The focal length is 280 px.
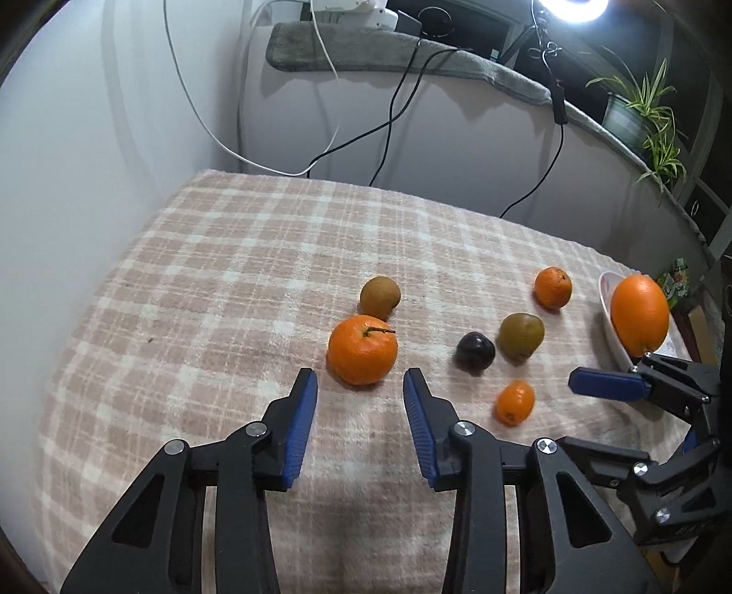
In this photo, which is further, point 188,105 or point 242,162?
point 242,162

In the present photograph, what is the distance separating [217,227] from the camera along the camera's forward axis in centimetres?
21.3

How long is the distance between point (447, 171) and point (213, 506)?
501mm

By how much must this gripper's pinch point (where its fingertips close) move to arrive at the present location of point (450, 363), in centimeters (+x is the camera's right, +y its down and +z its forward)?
(5.7, 0.3, 3.7)

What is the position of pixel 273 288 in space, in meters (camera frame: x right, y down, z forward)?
(-0.058, -0.010, 0.182)

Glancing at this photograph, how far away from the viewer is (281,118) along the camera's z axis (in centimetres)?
35.5

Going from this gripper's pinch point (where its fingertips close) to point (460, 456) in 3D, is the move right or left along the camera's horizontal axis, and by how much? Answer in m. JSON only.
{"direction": "right", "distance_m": 0.029}

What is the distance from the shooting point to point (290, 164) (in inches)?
16.52

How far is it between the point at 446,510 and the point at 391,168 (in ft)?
1.49

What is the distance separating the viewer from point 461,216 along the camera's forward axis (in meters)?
0.29

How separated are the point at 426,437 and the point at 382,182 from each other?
0.44 meters

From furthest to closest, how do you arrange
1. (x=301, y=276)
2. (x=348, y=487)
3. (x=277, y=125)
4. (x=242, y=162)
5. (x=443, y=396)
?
(x=242, y=162), (x=277, y=125), (x=301, y=276), (x=443, y=396), (x=348, y=487)

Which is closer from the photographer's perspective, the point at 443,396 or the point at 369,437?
the point at 369,437

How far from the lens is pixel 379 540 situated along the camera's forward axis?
0.10 m

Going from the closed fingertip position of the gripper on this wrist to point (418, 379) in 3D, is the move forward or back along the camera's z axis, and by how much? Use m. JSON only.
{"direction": "back", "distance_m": 0.022}

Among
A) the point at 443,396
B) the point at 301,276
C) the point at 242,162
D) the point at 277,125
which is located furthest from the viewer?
the point at 242,162

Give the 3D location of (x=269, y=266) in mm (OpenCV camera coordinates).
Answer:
(-65, -27, 194)

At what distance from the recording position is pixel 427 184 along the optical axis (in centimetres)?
44.0

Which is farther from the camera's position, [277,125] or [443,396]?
[277,125]

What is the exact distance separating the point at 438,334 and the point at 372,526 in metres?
0.12

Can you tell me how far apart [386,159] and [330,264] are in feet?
0.98

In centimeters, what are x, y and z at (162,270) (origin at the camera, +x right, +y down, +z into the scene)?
(-15.0, -2.5, 17.3)

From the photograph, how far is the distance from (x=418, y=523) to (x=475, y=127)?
478 millimetres

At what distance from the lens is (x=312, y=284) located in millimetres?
190

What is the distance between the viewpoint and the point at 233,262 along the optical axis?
0.625 ft

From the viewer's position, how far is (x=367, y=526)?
9.9 cm

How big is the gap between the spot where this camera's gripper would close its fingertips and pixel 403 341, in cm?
5.1
